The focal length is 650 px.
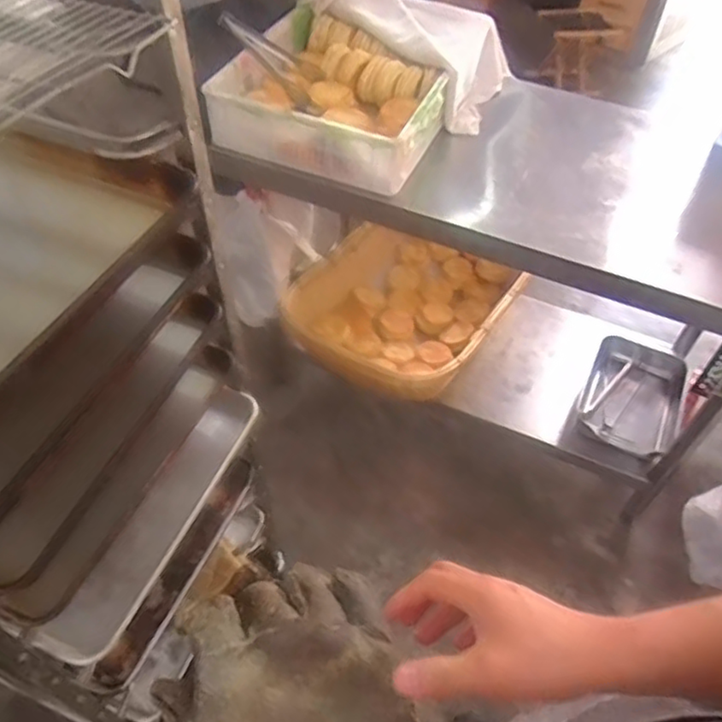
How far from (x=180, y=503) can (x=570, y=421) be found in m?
1.059

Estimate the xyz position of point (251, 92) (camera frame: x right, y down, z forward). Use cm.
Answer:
(-22.6, -55.5, 135.3)

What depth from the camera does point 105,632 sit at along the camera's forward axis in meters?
0.762

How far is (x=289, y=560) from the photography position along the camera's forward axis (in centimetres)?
159.0

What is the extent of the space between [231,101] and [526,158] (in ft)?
1.976

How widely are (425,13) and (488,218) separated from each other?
581 millimetres

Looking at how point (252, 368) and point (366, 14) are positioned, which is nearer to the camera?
point (366, 14)

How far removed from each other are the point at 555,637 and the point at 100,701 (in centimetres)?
72.5

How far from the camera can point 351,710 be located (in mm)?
466

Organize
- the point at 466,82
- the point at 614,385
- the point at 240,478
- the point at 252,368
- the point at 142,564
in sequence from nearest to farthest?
the point at 142,564 < the point at 240,478 < the point at 466,82 < the point at 614,385 < the point at 252,368

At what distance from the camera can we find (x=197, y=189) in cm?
67.8

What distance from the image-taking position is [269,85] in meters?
1.368

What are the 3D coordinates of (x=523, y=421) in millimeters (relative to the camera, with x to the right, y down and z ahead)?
(422, 158, 1686)

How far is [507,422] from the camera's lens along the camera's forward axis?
1.679m

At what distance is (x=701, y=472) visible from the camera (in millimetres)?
1777

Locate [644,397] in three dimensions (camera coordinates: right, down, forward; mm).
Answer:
(771, 100, 1758)

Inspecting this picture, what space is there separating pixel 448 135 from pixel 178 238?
0.837 m

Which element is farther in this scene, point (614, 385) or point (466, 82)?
point (614, 385)

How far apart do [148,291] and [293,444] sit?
1.079 metres

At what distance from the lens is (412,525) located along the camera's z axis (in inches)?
69.18

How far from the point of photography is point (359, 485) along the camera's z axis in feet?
5.858

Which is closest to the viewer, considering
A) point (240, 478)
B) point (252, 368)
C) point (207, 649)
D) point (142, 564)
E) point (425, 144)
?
point (207, 649)

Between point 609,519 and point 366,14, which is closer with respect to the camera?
point 366,14
